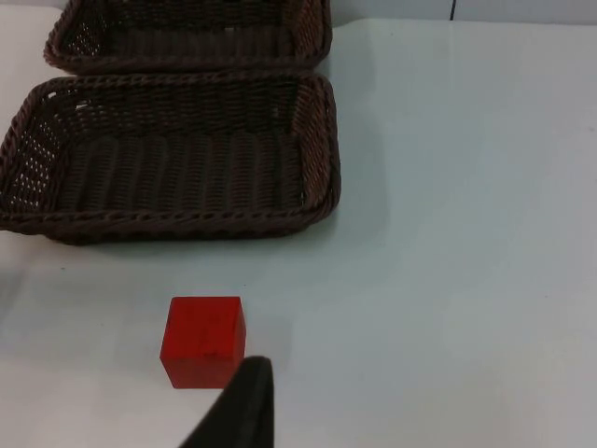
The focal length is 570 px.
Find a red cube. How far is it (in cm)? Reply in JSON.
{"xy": [201, 355], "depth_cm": 37.7}
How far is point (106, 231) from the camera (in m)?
0.446
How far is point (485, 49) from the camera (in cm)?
66.6
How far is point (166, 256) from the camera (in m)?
0.490
